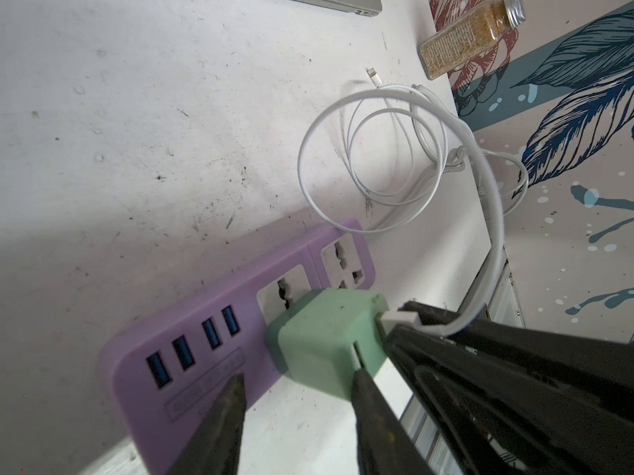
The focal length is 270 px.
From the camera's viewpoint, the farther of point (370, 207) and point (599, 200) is point (599, 200).
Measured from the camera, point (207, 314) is 0.107 m away.
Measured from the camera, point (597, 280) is 0.521 m away.
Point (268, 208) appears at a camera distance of 0.173 m.
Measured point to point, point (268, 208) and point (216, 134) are 0.052 m apart.
